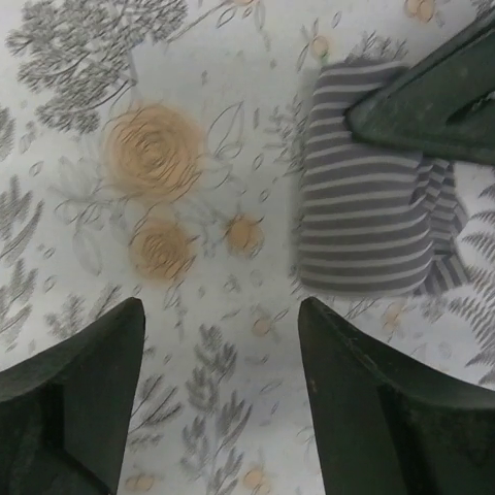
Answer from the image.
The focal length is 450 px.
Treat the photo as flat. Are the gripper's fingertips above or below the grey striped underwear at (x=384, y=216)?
below
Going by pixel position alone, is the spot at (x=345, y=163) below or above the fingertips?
above
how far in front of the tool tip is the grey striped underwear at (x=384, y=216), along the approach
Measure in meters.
0.044 meters
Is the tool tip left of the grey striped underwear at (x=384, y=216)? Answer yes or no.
yes
